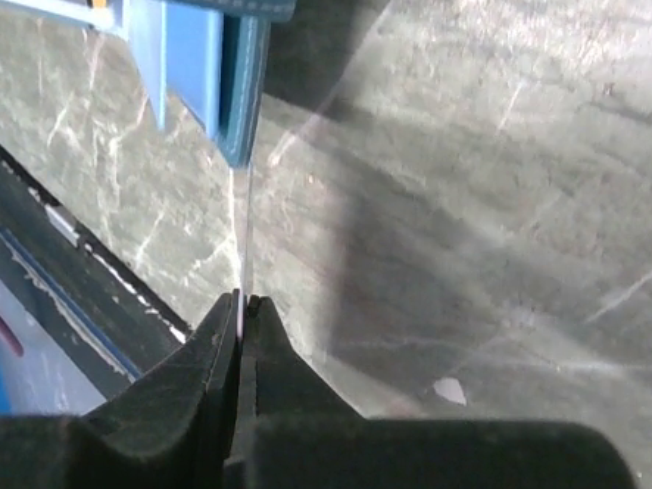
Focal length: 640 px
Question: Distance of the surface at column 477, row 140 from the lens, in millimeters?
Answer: 139mm.

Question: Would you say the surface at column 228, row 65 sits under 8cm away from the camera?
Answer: No.

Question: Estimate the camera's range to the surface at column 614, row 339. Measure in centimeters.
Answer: 13.9cm.

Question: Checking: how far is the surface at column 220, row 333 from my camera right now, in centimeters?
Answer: 11.2cm.

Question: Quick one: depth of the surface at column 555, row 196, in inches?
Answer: 5.2in.

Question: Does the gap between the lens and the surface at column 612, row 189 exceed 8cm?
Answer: Yes.

